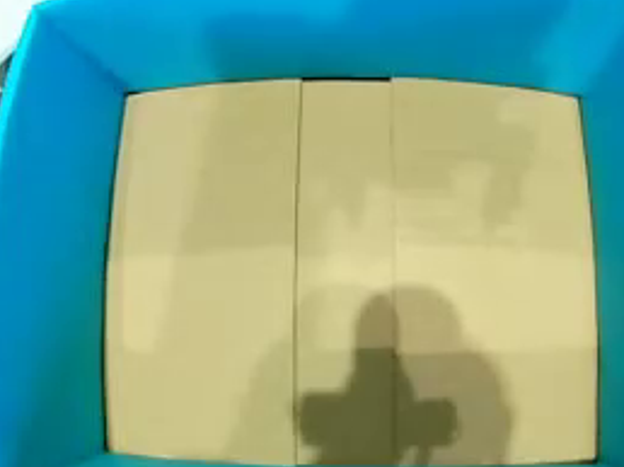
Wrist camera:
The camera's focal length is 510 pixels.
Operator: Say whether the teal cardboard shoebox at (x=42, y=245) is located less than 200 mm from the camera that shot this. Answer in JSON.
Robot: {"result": false}
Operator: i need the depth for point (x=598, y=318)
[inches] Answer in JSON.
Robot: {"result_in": 12}
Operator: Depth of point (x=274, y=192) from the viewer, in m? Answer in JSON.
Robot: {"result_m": 0.36}
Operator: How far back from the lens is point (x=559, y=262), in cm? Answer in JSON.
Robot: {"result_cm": 33}
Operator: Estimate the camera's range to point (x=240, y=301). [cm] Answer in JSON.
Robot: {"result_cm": 35}
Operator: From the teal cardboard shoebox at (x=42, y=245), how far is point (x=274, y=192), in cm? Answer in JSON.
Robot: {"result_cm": 16}
